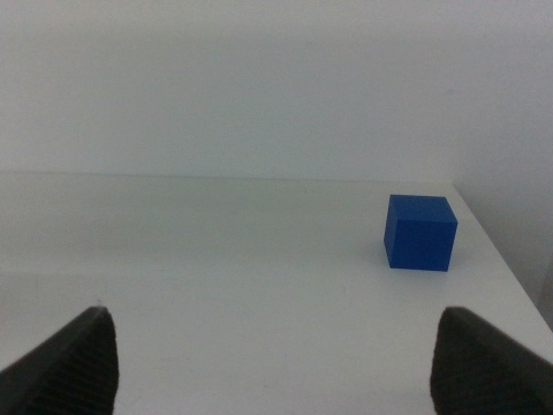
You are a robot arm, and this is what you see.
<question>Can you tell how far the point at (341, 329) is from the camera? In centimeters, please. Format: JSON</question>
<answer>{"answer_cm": 40.8}</answer>
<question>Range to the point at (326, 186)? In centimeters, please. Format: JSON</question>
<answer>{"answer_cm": 64.7}</answer>
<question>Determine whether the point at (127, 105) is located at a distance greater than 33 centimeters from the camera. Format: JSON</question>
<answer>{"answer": true}</answer>
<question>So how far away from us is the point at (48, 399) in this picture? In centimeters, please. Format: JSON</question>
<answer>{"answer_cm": 8.2}</answer>
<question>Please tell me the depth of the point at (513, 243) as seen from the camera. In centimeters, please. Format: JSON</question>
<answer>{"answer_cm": 69.7}</answer>
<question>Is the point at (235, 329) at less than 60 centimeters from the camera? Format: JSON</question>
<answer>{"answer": true}</answer>
